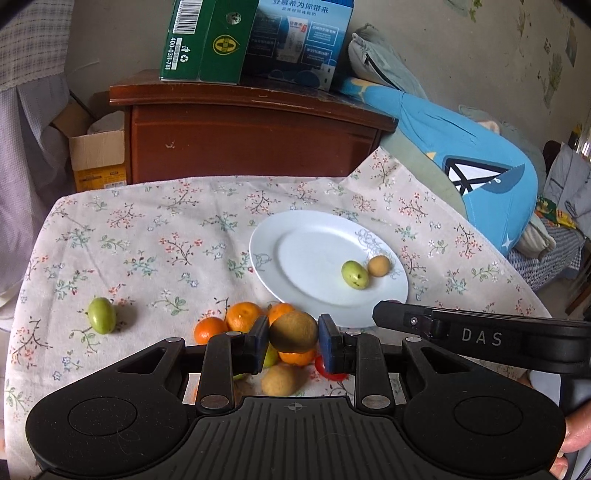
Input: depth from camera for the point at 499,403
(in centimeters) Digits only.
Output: 4.8
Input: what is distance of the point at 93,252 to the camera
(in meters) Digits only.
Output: 0.265
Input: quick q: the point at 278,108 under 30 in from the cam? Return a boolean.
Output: true
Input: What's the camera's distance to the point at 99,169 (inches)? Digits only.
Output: 17.2
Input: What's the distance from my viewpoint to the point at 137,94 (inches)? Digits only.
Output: 11.0
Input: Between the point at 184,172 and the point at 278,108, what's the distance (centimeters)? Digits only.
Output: 17.8
